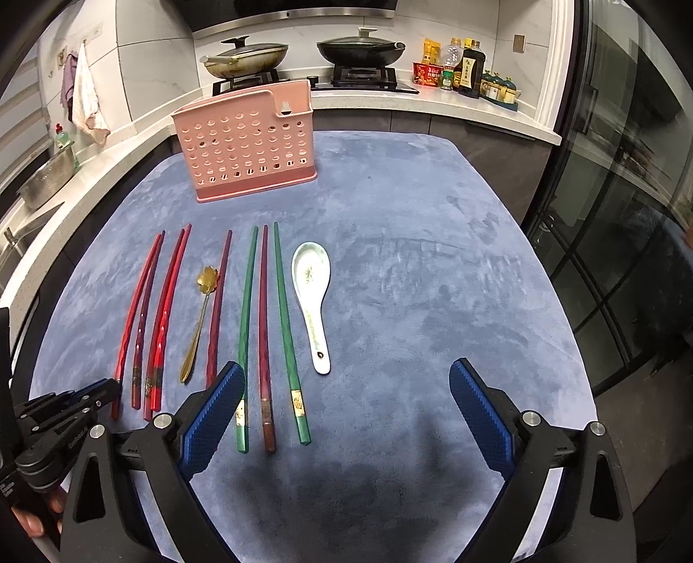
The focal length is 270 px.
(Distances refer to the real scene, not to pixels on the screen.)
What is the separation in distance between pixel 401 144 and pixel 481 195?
7.94 inches

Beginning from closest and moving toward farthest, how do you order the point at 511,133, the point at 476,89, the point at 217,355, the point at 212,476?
the point at 212,476
the point at 217,355
the point at 511,133
the point at 476,89

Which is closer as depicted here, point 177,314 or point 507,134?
point 177,314

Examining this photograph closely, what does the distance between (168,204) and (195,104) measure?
168 millimetres

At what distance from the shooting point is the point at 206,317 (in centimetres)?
22.5

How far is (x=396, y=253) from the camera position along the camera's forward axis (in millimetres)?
274

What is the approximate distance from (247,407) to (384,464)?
0.349ft

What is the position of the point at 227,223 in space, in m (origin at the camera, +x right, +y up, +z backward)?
(-0.154, 0.086, -0.308)

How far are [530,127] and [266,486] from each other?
106.2 centimetres

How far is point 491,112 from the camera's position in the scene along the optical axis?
2.032 ft

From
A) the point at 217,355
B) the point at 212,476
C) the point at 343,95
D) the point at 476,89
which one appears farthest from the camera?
the point at 476,89

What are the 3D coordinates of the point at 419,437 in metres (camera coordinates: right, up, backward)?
(0.050, -0.103, -0.164)

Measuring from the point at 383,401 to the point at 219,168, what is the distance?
0.345m

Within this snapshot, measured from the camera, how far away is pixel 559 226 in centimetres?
80.4

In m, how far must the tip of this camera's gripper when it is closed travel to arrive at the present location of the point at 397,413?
0.077

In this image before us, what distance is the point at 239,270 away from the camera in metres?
0.260

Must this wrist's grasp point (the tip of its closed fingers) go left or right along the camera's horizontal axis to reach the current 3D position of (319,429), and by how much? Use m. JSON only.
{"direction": "left", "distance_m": 0.021}

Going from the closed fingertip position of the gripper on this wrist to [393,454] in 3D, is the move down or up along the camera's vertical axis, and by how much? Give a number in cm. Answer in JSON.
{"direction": "down", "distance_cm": 7.5}

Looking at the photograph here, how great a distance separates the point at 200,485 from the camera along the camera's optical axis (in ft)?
0.440

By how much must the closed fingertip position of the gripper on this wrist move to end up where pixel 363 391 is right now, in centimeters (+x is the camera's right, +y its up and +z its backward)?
(1.0, -3.7, -5.8)

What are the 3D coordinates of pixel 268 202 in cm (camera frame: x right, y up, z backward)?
(-10.7, 11.9, -33.4)

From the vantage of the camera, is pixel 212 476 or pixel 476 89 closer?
pixel 212 476

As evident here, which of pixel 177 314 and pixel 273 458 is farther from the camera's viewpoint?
pixel 177 314

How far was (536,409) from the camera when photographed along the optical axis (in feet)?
0.549

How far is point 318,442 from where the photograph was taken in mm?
163

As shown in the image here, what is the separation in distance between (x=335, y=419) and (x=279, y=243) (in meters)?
0.190

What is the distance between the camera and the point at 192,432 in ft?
0.205
